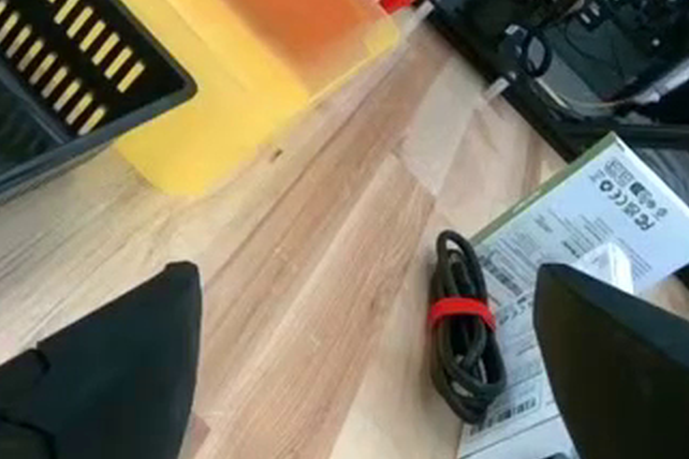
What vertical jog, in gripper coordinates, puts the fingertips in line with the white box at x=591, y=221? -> down 0.098 m
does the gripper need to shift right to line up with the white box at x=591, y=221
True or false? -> true
